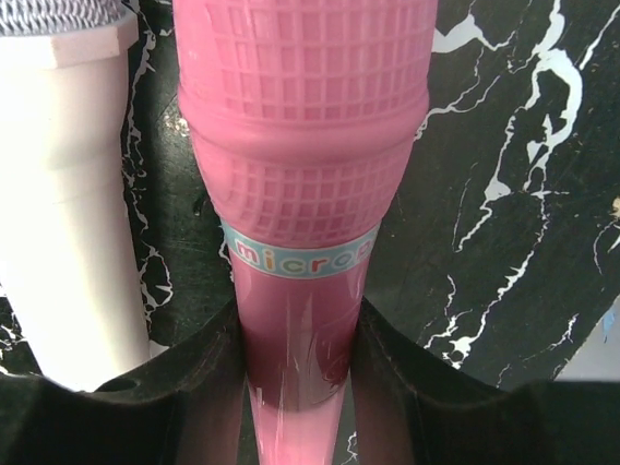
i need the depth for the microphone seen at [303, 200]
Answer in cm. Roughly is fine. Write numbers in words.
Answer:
seven centimetres
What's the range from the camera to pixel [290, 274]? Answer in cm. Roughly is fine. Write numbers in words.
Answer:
nine centimetres
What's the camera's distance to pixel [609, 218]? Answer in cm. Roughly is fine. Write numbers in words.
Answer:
fourteen centimetres
